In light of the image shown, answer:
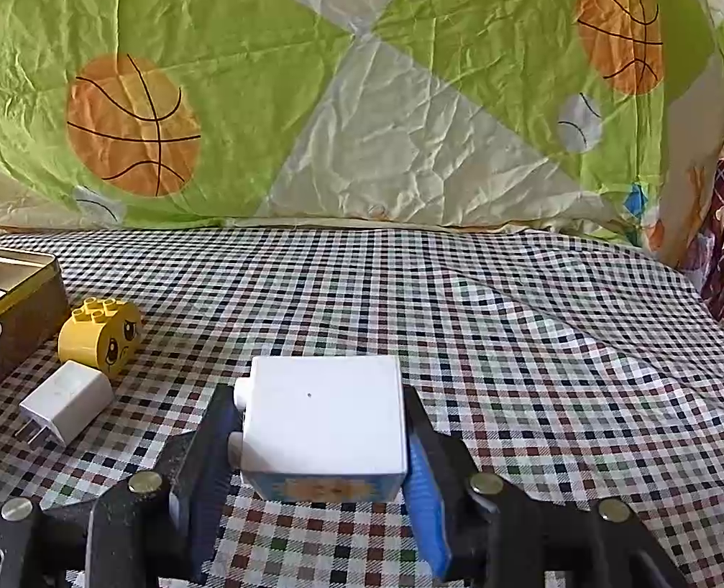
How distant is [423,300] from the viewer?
352 mm

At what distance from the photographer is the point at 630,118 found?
0.416 meters

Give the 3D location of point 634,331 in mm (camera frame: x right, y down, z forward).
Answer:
(230, 32, 320)

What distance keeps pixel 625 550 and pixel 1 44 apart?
1.975 feet

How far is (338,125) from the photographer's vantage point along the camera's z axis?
412 mm

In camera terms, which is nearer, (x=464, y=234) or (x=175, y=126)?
(x=175, y=126)

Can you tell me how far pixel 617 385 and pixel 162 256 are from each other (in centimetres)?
41.0

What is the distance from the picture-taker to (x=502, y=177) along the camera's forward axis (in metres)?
0.449

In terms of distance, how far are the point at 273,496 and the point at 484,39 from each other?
1.444 ft

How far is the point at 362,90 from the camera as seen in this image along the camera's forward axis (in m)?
0.398

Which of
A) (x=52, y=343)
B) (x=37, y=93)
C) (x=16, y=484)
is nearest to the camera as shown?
(x=16, y=484)

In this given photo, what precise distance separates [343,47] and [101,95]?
25.4cm

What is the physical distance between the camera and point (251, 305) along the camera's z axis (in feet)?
1.103

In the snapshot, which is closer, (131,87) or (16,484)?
(16,484)

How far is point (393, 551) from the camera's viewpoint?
16.2 cm

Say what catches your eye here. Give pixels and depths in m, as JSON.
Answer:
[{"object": "tin", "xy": [19, 266], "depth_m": 0.300}, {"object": "white charger plug", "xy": [65, 400], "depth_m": 0.192}, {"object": "white toy block", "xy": [324, 424], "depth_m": 0.096}, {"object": "yellow face brick", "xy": [101, 338], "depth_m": 0.227}]

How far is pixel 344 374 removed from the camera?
105 mm

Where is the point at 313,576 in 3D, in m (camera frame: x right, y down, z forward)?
(-0.016, 0.113, 0.149)
